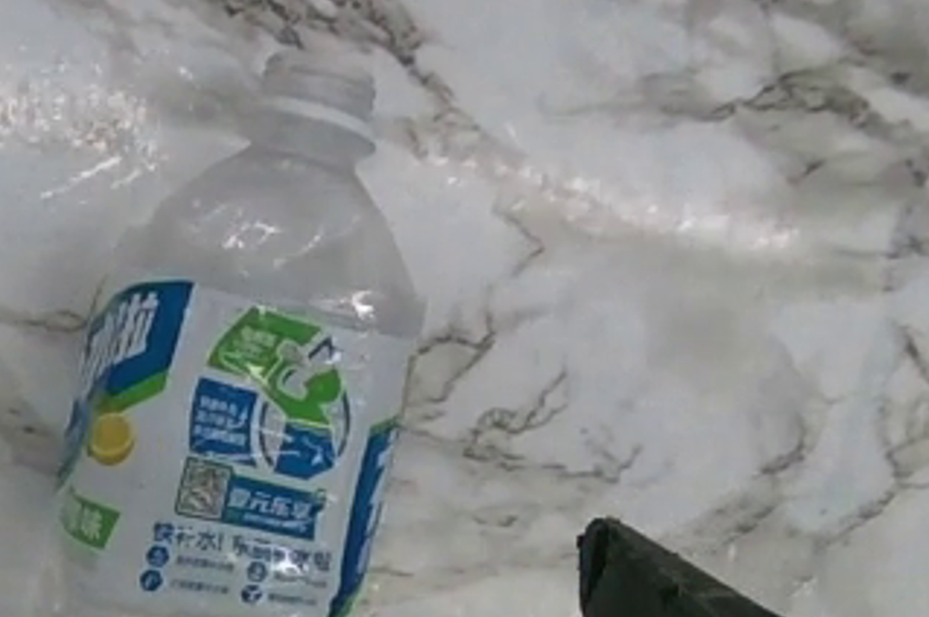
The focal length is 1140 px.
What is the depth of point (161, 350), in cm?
23.9
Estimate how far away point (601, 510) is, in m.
0.325
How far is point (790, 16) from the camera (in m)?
0.312
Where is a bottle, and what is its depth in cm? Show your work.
Location: (254, 330)
Endpoints: (64, 448), (377, 518)
Size in pixels = √((377 - 64)² + (518 - 448)²) = 321 px
Real size ≈ 7.1 cm
Depth = focal length × real size / size in pixels = 1140 × 7.1 / 321 = 25.2 cm
